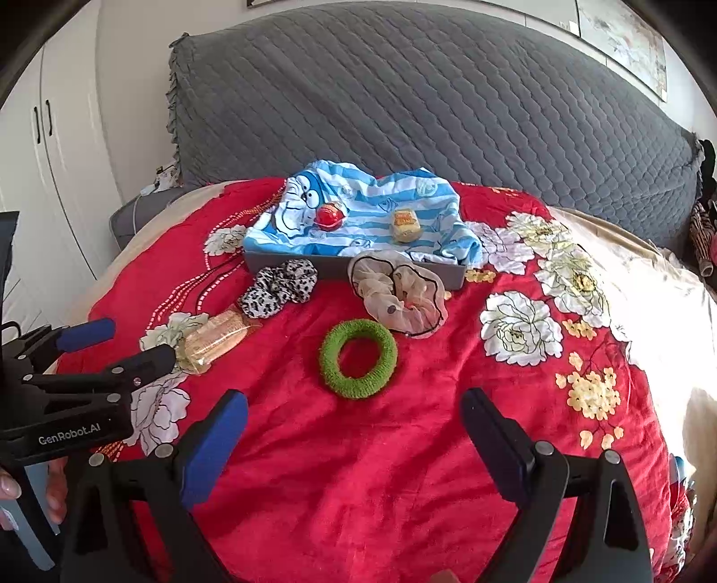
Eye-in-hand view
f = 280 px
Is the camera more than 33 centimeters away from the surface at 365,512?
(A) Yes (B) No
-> B
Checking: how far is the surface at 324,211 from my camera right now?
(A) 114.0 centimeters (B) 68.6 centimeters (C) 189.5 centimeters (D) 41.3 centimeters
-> D
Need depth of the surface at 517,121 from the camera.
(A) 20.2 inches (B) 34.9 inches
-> A
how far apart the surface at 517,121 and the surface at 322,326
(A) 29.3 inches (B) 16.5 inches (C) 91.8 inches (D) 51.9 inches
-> A
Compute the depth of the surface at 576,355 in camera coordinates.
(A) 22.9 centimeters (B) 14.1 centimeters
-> A
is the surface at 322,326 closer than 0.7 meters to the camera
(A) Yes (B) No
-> A
